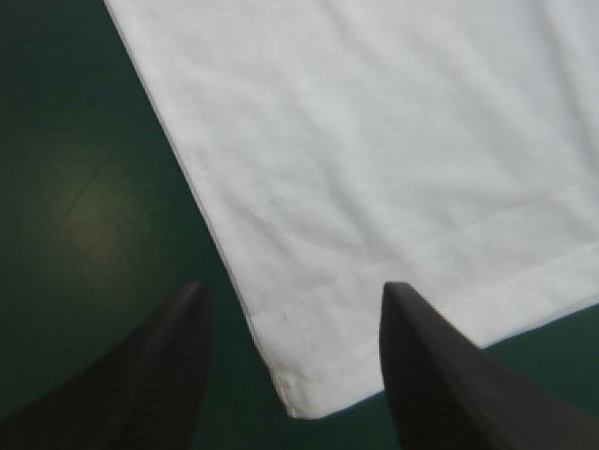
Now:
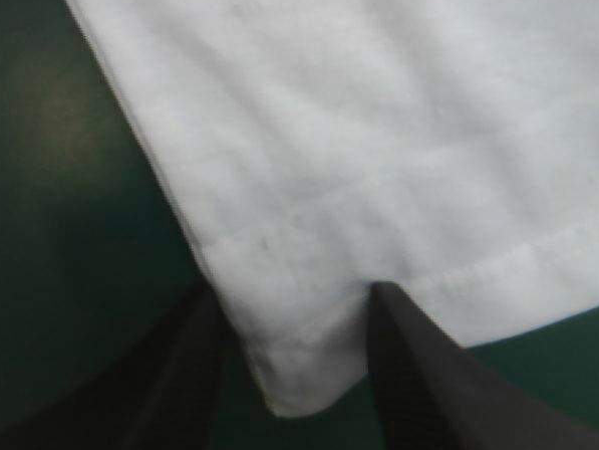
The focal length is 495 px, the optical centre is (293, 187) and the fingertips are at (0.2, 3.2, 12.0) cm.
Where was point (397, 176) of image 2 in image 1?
[354, 278]
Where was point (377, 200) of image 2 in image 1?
[344, 291]
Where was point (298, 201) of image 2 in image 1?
[303, 292]
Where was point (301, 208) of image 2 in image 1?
[304, 296]
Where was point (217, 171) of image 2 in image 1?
[261, 276]
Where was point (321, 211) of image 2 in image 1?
[315, 298]
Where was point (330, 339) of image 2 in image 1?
[321, 375]
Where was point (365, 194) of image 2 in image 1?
[338, 288]
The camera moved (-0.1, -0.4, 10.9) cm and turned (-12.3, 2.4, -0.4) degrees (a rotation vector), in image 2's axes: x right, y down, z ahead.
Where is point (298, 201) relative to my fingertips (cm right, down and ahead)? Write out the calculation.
Same point in image 1: (303, 292)
Lens distortion: small, but the point shifts too little to triangulate reliably
Depth ≈ 10.9 cm
Right of the camera = (x - centre x) × depth / focal length = (298 - 293) × 10.9 / 495 = 0.1 cm
Down from the camera = (y - centre y) × depth / focal length = (201 - 187) × 10.9 / 495 = 0.3 cm
Offset = (right, down, depth) - fingertips = (0.1, 0.3, 10.9) - (0.2, 3.2, 12.0) = (-0.1, -2.9, -1.1) cm
Between the fingers? no
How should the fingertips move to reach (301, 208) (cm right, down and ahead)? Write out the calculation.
Same point in image 1: (304, 296)
Lens distortion: too large to triangulate
Depth ≈ 11.0 cm
Right of the camera = (x - centre x) × depth / focal length = (301 - 293) × 11.0 / 495 = 0.2 cm
Down from the camera = (y - centre y) × depth / focal length = (208 - 187) × 11.0 / 495 = 0.5 cm
Offset = (right, down, depth) - fingertips = (0.2, 0.5, 11.0) - (0.2, 3.2, 12.0) = (0.0, -2.7, -1.0) cm
Between the fingers? no
